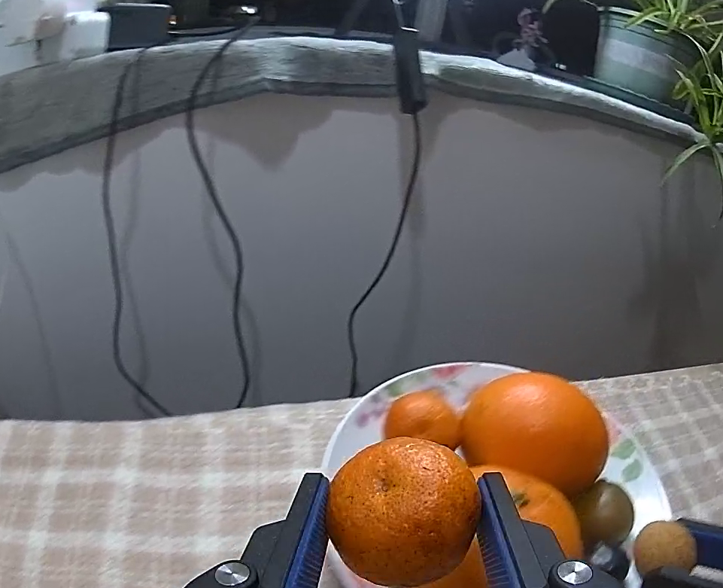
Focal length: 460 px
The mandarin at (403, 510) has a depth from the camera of 9.2 cm.
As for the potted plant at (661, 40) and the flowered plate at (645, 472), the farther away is the potted plant.
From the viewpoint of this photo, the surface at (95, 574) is 16.0 cm away.
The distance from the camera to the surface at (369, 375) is 50.5 cm.
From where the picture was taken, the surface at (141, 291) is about 39.7 cm away.
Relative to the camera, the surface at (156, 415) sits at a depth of 46.9 cm.
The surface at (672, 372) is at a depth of 33.6 cm.
